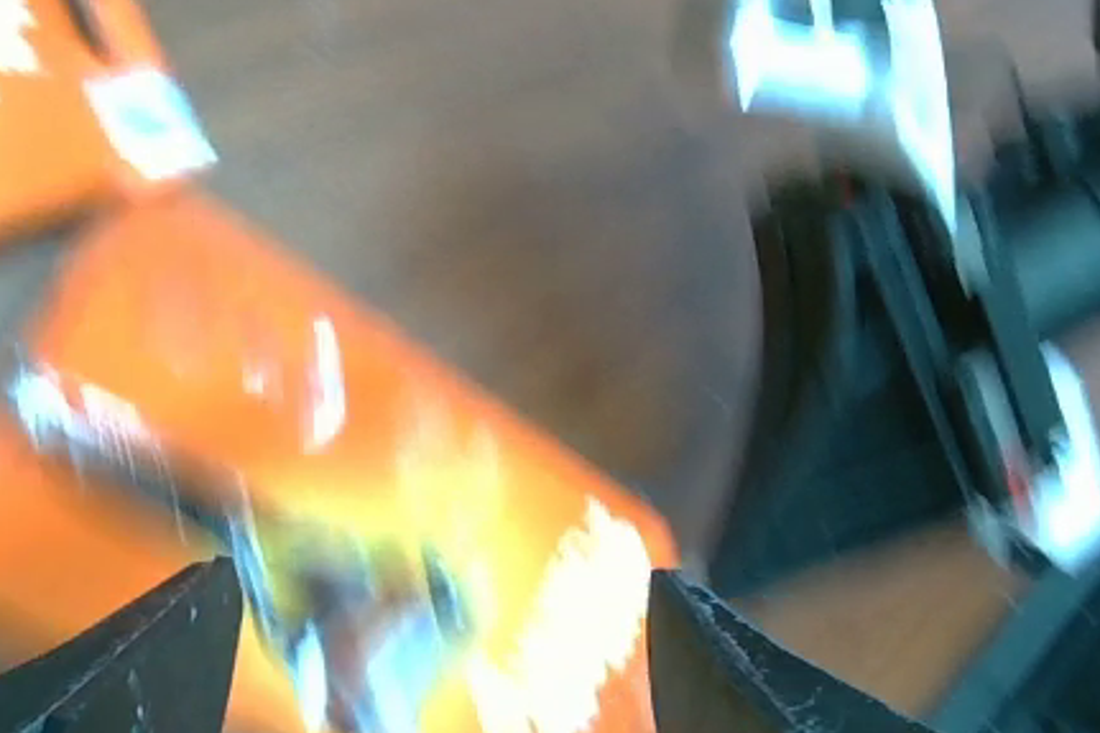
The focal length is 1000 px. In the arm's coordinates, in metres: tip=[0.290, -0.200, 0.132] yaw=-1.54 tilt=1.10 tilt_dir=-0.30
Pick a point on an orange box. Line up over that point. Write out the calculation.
Orange box: pixel (197, 402)
Spot straight below the gripper: (189, 584)
Error right in the image ≈ -0.010 m
Error up in the image ≈ 0.041 m
Image right, in the arm's axes = (cos(yaw), sin(yaw)) = (cos(-1.54), sin(-1.54)) = (0.031, -1.000)
Image up, in the arm's axes = (-sin(yaw), cos(yaw)) = (1.000, 0.031)
Move = error right × image right + error up × image up = -0.010 × (0.031, -1.000) + 0.041 × (1.000, 0.031) = (0.041, 0.011) m
New position = tip + move = (0.290, -0.200) + (0.041, 0.011) = (0.331, -0.189) m
Length of the move = √(0.041² + 0.011²) = 0.042 m
Lined up to begin with (within 0.02 m)? 0.042 ≥ 0.02, so no
